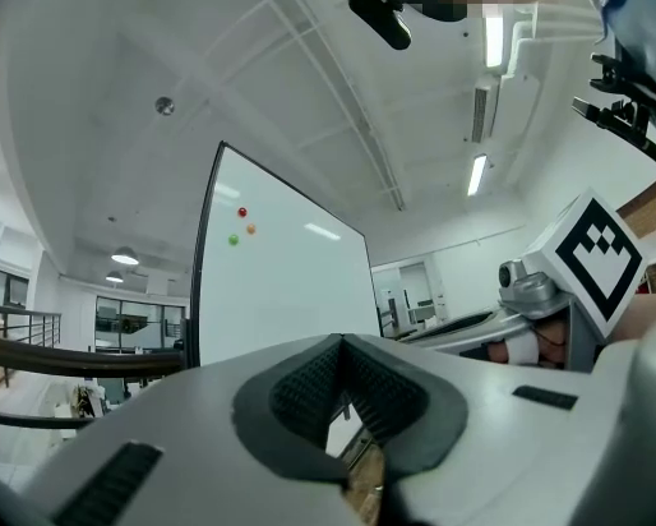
Input: How far into the scene is the whiteboard at (276, 287), counting from the camera? (in feet)
Output: 2.1
Input: Along the optical axis, what's the offset from point (401, 102) to point (263, 144)? (in feet)
Output: 1.9
Input: Work out how far point (499, 231) is from the camera's viewpoint. (in feet)
Output: 11.6
Input: depth from camera for point (439, 300)
(in feet)
Output: 14.0
Input: Of point (355, 137) and point (375, 216), which is a longer way from the camera?
Output: point (375, 216)
